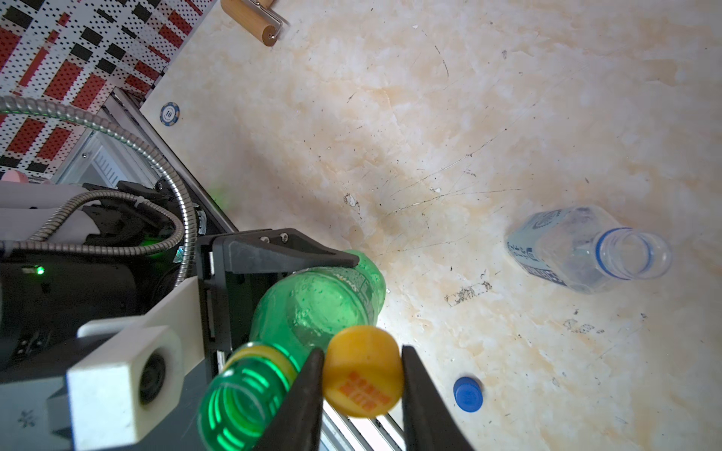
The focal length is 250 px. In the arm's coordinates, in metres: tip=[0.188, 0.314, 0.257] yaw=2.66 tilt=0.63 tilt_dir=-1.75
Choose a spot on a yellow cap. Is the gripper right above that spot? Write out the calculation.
Yellow cap: pixel (363, 377)
Spot straight below the gripper: (365, 366)
Offset right in the picture: about 0.002 m
Offset up in the picture: about 0.002 m
Picture right, in the arm's axes = (cos(yaw), sin(yaw)) = (cos(2.66), sin(2.66)) = (-0.886, 0.463)
Picture up, in the arm's axes = (-sin(yaw), cos(yaw)) = (-0.463, -0.886)
Move = offset right * picture right + offset up * picture up = 0.002 * (-0.886, 0.463) + 0.002 * (-0.463, -0.886) = (-0.003, -0.001) m
Target = tip + move = (0.188, 0.314) + (-0.003, -0.001) = (0.185, 0.313) m
Distance to move = sqrt((-0.003)^2 + (-0.001)^2) = 0.003 m
Lined up (within 0.02 m)? 0.003 < 0.02, so yes
